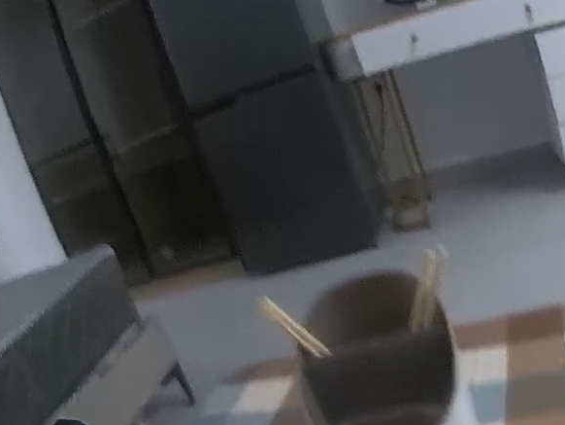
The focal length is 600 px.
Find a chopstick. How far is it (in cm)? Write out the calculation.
Position in the image: (277, 315)
Endpoints: (259, 301), (325, 356)
Size in the image = sqrt((325 - 259)**2 + (356 - 301)**2) = 86 px
Real size ~ 6.1 cm
Depth = focal length * real size / size in the image = 600 * 6.1 / 86 = 42.6 cm
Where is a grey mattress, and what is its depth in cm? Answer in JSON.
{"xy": [17, 345], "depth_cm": 95.1}
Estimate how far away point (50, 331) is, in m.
1.043
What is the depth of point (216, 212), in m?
2.205
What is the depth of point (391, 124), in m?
2.347
